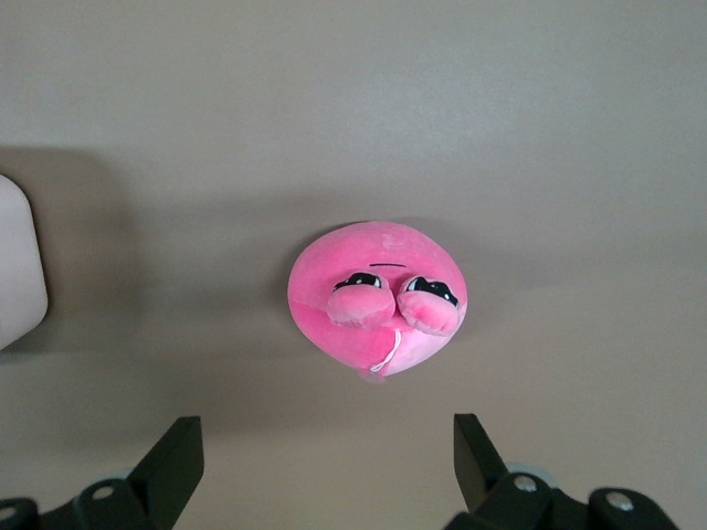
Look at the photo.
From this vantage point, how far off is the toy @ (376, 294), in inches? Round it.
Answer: 13 inches.
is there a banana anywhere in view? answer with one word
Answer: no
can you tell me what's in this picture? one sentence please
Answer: a round pink plush toy with puffy cheeks and half-closed eyes sits on a plain greyish surface, with part of a smooth white object at the left edge and two black gripper fingers at the bottom.
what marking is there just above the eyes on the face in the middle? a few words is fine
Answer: a short thin dark line
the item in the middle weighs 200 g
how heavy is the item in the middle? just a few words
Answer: 200 g
